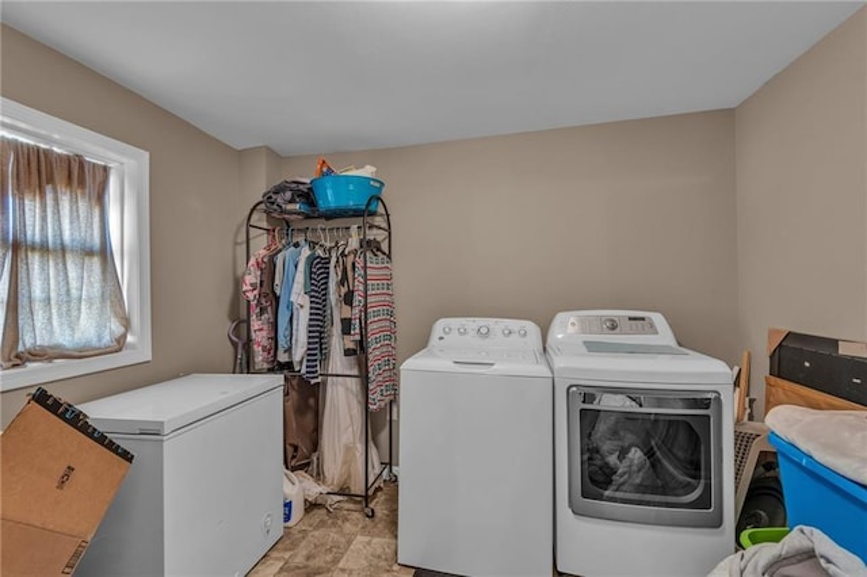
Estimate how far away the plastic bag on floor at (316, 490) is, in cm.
231.2
